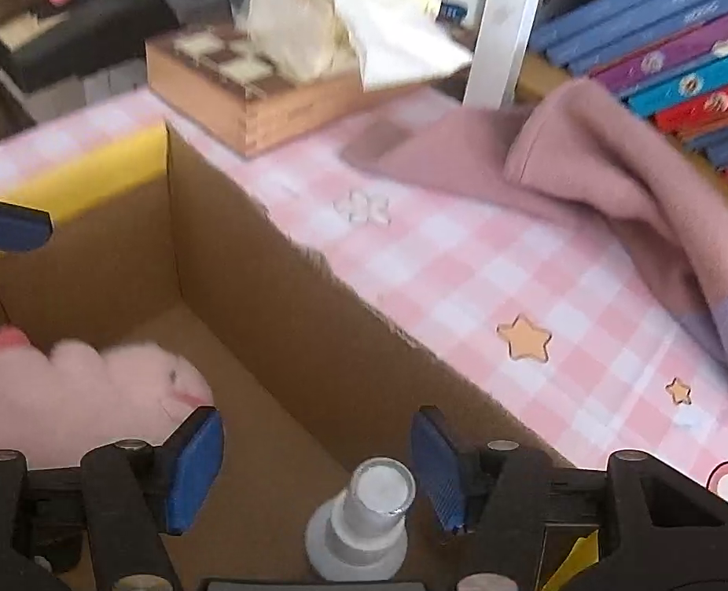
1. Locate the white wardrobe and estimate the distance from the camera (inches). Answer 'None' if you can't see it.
None
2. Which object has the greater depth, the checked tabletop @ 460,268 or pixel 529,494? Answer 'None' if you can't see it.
checked tabletop @ 460,268
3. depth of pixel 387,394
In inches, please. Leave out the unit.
7.9
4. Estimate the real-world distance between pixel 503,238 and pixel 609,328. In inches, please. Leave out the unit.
3.8
